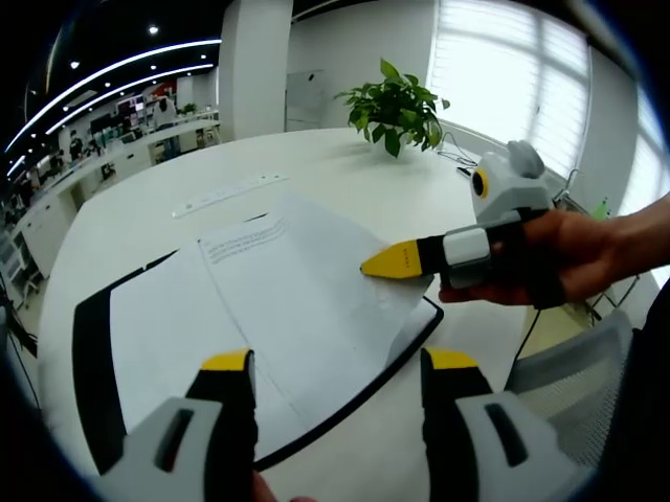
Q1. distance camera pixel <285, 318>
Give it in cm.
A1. 21.7 cm

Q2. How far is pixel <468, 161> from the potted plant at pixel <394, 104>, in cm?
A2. 69.1 cm

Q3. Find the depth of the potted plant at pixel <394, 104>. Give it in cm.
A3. 62.3 cm

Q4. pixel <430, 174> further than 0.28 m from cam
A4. yes

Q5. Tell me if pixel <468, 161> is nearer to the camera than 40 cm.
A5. no

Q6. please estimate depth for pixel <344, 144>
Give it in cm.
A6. 86.5 cm

